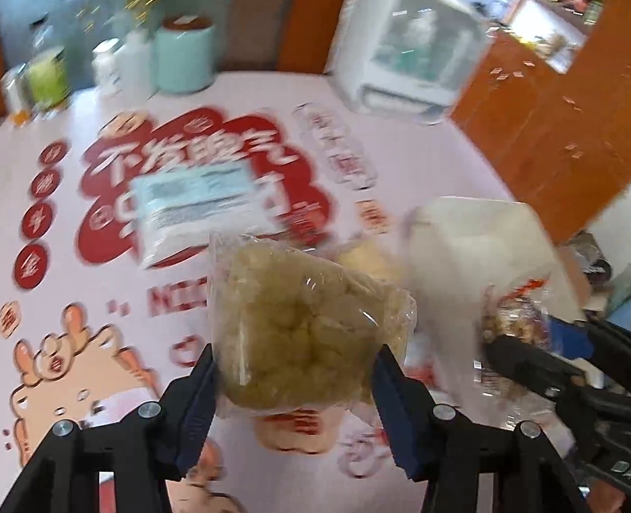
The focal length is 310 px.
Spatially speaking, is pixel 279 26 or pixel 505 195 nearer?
pixel 279 26

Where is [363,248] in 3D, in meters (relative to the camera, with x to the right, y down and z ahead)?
(0.053, -0.009, 0.336)

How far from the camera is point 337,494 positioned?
21.8cm

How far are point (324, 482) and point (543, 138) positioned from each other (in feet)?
6.518

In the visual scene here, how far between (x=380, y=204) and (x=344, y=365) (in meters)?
0.356

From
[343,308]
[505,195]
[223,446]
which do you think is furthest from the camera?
[505,195]

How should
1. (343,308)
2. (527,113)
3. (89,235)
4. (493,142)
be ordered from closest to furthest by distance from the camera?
(343,308)
(89,235)
(527,113)
(493,142)

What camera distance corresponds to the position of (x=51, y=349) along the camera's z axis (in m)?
0.204

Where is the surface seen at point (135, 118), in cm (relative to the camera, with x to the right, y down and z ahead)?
(-28.1, -22.6, 39.8)

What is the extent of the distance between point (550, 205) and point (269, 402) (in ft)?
6.498

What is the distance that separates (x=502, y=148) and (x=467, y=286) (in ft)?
6.189

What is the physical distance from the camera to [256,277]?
0.100 m

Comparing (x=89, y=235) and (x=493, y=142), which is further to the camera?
(x=493, y=142)

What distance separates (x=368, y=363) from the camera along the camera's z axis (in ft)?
0.348

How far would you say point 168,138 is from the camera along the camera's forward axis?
38.9 cm

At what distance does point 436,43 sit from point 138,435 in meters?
0.682

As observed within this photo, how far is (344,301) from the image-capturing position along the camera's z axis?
106 mm

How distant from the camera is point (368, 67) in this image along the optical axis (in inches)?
18.49

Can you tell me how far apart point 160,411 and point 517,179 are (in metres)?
2.100

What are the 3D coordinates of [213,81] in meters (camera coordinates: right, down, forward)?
(-0.188, -0.339, 0.505)

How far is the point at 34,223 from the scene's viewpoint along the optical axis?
260 mm

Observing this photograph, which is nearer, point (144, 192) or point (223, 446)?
point (223, 446)

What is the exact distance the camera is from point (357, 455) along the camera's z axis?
0.800ft
